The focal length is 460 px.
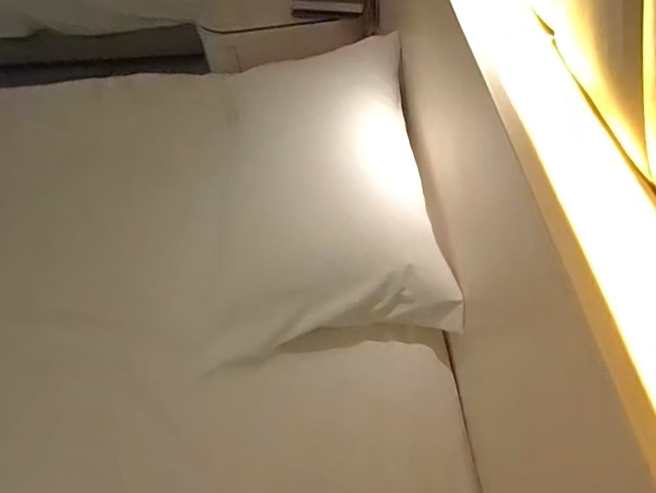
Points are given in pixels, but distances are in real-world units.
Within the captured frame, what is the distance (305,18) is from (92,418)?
1.325m

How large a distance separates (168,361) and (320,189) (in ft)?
1.233

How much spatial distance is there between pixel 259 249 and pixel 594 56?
1.639ft

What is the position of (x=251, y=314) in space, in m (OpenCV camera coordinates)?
(-0.111, 0.099, 0.681)

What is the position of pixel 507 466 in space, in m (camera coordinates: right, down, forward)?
(0.254, 0.310, 0.632)

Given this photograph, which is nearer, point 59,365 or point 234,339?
point 59,365

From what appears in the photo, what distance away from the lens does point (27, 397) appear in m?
0.385

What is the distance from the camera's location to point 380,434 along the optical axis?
0.659 m

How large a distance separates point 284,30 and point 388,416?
1256 mm

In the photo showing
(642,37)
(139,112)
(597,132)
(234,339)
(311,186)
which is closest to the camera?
(642,37)

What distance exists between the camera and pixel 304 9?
1443 mm

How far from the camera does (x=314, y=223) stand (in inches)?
30.18

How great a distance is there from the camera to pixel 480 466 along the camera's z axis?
2.165 feet

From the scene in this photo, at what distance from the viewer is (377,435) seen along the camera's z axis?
2.155 ft

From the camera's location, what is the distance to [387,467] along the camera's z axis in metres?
0.636

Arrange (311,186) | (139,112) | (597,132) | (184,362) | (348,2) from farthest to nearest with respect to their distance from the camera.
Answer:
(348,2), (139,112), (311,186), (184,362), (597,132)

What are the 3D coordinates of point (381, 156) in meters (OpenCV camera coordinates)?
(0.100, -0.167, 0.849)

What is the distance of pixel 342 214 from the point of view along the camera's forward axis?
0.784m

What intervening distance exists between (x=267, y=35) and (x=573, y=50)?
1.168 metres

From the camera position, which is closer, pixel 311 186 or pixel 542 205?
pixel 542 205

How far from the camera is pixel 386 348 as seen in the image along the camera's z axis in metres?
0.755

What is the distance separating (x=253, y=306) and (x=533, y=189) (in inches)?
16.58

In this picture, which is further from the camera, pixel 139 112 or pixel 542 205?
pixel 139 112
